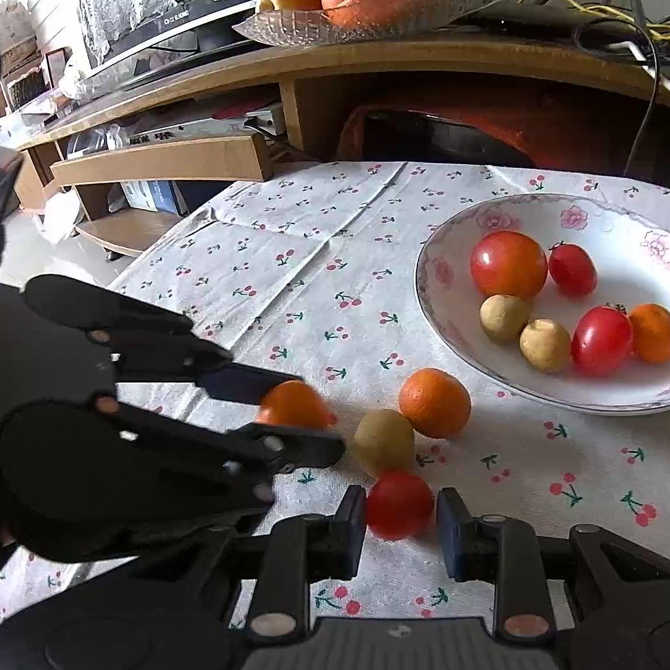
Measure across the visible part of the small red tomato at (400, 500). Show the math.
Actual size ~ 2.5 cm
Edges: (400, 470), (400, 540)
Apparent size = 540 - 470 = 70 px
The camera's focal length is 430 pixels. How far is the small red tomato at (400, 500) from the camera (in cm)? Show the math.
Depth = focal length * actual size / apparent size = 430 * 2.5 / 70 = 15.4 cm
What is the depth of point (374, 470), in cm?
18.0
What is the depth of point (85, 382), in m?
0.11
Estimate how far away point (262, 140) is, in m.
0.37
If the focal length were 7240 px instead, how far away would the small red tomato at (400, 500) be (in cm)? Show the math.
Depth = focal length * actual size / apparent size = 7240 * 2.5 / 70 = 258.6 cm
